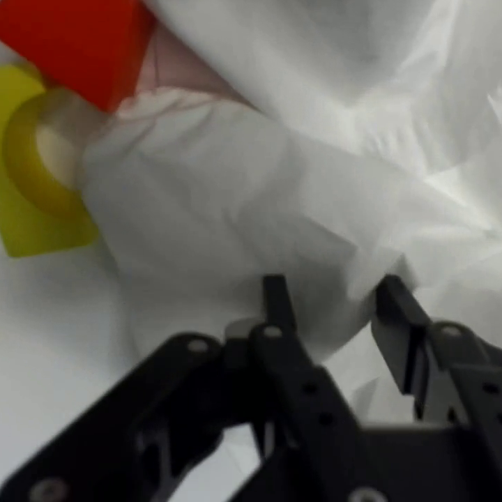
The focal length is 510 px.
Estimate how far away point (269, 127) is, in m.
0.148
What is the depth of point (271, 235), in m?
0.147
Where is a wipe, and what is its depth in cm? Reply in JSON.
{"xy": [227, 201], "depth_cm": 14.7}
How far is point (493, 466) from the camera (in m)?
0.077
